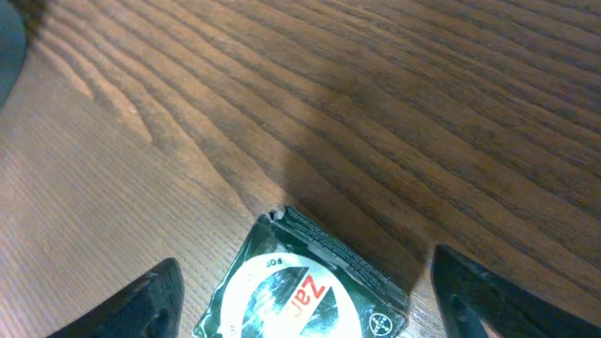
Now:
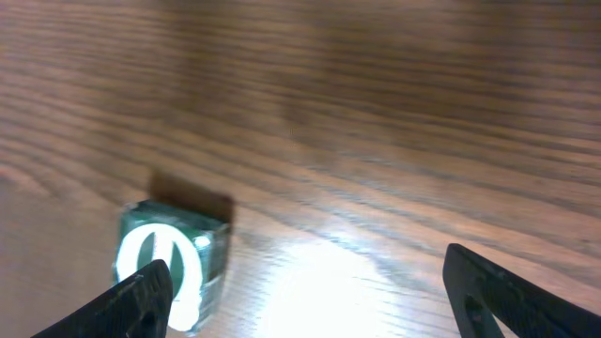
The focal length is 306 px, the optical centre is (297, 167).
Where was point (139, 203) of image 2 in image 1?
[282, 210]
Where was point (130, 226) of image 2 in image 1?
[266, 248]
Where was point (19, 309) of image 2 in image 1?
[69, 261]
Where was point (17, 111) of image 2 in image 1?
[151, 24]
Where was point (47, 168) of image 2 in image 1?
[160, 107]
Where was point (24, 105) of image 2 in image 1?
[162, 19]
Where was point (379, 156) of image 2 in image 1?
out of view
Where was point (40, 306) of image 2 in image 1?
[92, 271]
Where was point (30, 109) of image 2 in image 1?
[167, 26]
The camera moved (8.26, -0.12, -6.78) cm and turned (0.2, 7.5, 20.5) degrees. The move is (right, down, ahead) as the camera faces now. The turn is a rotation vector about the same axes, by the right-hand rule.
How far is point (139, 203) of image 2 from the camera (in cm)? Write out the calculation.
Same point in image 1: (282, 210)
Lens distortion: small
Without the rotation = (282, 210) rotated by (-0.2, -7.5, -20.5) degrees = (259, 221)
Shift in x = 259 - 139 = 120 px
Pixels from centre = 259 - 297 = -38 px
Depth = (focal length * move right - pixels from centre * move ahead) / shift = (306 * 8.26 - (-38) * (-6.78)) / 120 = (2527.56 - 257.64) / 120 = 2269.92 / 120 = 18.9 cm
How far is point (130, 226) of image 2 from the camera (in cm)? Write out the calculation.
Same point in image 1: (266, 248)
Lens distortion: small
Without the rotation = (266, 248) rotated by (-0.2, -7.5, -20.5) degrees = (257, 263)
Shift in x = 257 - 130 = 127 px
Pixels from centre = 257 - 297 = -40 px
Depth = (focal length * move right - pixels from centre * move ahead) / shift = (306 * 8.26 - (-40) * (-6.78)) / 127 = (2527.56 - 271.2) / 127 = 2256.36 / 127 = 17.8 cm
